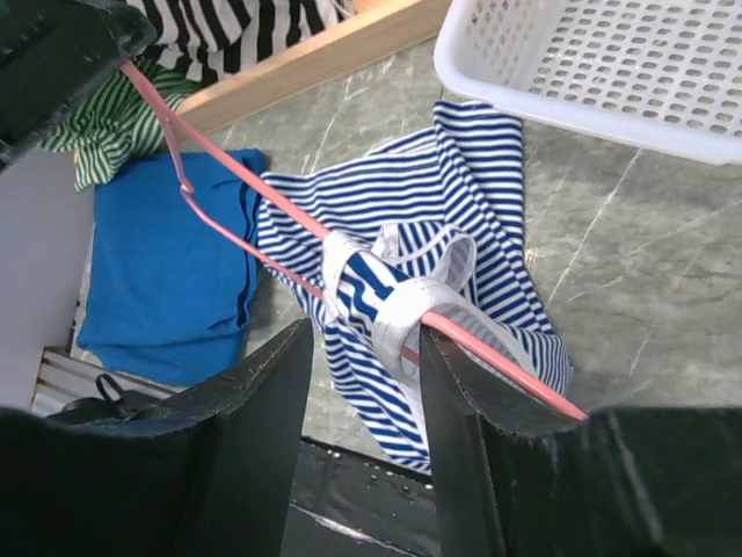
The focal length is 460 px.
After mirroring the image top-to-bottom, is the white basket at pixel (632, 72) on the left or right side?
right

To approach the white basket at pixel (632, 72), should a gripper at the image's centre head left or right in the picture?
right

